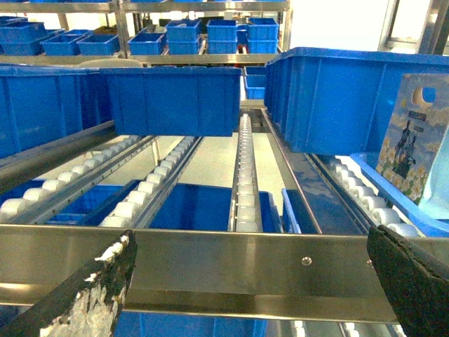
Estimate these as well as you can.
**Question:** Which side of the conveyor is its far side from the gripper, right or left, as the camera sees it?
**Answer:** Right

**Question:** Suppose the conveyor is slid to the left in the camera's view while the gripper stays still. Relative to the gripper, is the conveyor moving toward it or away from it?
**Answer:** Toward it

